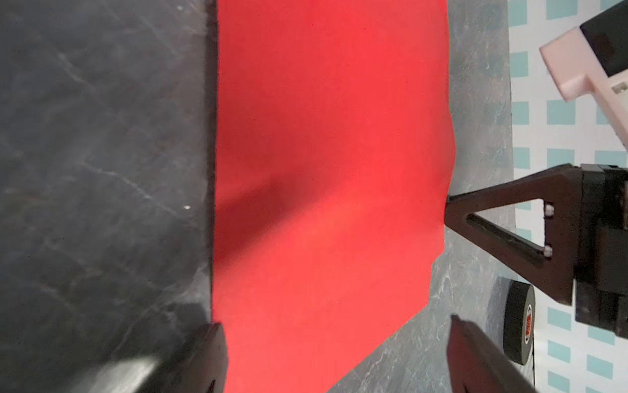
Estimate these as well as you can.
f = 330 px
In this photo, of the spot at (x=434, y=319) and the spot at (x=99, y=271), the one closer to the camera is the spot at (x=99, y=271).
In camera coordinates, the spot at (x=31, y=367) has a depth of 7.3 centimeters.
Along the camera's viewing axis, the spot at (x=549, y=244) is 18.4 centimeters out.
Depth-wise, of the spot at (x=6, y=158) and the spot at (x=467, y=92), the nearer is the spot at (x=6, y=158).
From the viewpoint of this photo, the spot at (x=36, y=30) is 6.5 centimeters away.
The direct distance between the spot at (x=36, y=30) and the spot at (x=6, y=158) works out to 2.4 centimeters.
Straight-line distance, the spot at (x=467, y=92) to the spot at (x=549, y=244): 11.8 centimeters.
